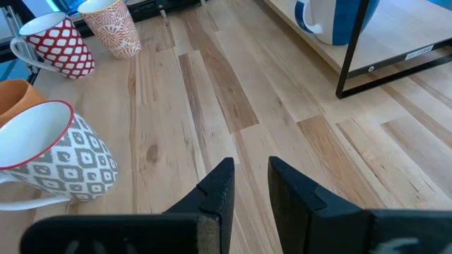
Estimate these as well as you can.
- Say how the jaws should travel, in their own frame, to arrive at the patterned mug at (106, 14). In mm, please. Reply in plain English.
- The TCP reaches the patterned mug at (106, 14) after a tool-frame translation of 237 mm to the left, 103 mm up and 361 mm forward.
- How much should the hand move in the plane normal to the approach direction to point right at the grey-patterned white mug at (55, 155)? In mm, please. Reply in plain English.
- The alignment correction needed for the grey-patterned white mug at (55, 155) in the gripper frame is 174 mm to the left and 43 mm down.
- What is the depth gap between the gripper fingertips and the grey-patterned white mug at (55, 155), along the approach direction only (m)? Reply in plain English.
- The gripper's remaining advance to be level with the grey-patterned white mug at (55, 155) is 0.093 m.
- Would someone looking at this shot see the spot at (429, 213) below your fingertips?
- Yes.
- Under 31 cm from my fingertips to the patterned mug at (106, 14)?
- no
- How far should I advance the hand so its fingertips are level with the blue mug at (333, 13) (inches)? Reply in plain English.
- Counting only the direction the gripper points, the blue mug at (333, 13) is ahead of the jaw tips by 8.4 in.
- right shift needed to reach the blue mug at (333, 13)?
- yes
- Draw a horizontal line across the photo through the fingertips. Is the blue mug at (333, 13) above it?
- Yes.
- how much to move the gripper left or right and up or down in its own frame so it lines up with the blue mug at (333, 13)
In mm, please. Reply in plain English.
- To center the blue mug at (333, 13) on the tool axis, the gripper moves 115 mm to the right and 89 mm up.
